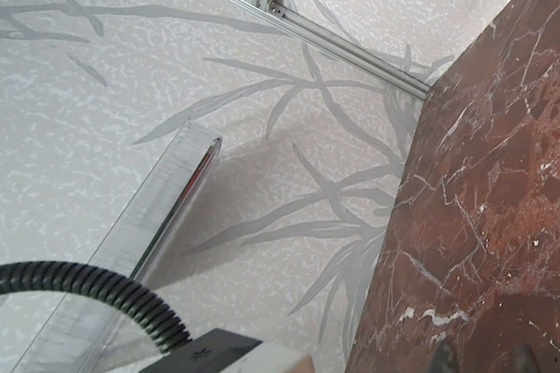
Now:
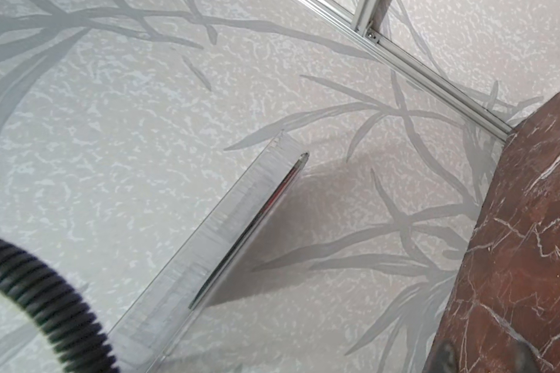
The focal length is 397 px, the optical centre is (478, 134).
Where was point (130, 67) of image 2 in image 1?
[8, 71]
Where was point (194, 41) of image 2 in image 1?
[78, 35]
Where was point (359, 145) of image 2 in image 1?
[277, 121]
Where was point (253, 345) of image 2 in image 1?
[194, 321]
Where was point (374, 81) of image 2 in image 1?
[285, 56]
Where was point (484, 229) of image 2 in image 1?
[406, 185]
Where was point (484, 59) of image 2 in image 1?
[392, 25]
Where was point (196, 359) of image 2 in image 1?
[138, 342]
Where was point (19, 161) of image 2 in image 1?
out of view
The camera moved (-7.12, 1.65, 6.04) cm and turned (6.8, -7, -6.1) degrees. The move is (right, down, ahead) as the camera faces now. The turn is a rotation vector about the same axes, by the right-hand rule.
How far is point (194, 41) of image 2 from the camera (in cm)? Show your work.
Same point in image 1: (78, 35)
Lens distortion: small, but non-square pixels can throw off triangulation
Depth ≈ 71.2 cm
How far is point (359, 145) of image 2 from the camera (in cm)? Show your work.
Same point in image 1: (277, 121)
Lens distortion: small
Corrected for the turn = (277, 121) rotated by (-6.8, 7, 6.1) degrees = (334, 150)
Parallax in x = 334 − 359 = -25 px
Pixels from centre = 334 − 478 = -144 px
Depth = (focal length × move right − pixels from centre × move ahead) / parallax = (397 × (-7.12) − (-144) × 6.04) / (-25) = (-2826.64 − (-869.76)) / (-25) = -1956.88 / (-25) = 78.3 cm
